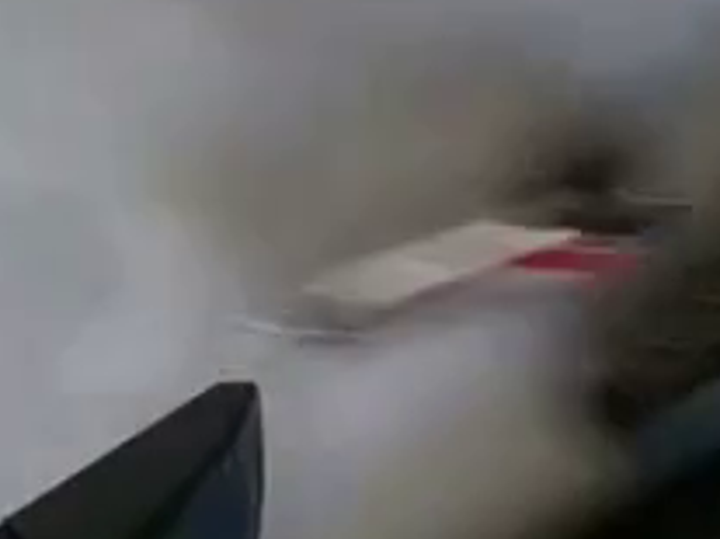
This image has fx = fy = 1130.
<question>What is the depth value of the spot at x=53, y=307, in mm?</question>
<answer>Looks like 145 mm.</answer>
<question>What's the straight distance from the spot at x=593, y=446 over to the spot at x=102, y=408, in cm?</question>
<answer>I'd say 6.9 cm.</answer>
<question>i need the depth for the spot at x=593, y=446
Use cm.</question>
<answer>Around 16.1 cm.</answer>
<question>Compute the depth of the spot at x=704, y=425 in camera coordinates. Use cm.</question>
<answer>About 15.3 cm.</answer>
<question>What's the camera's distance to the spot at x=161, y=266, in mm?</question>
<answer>139 mm.</answer>
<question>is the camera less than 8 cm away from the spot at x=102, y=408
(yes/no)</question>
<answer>No.</answer>
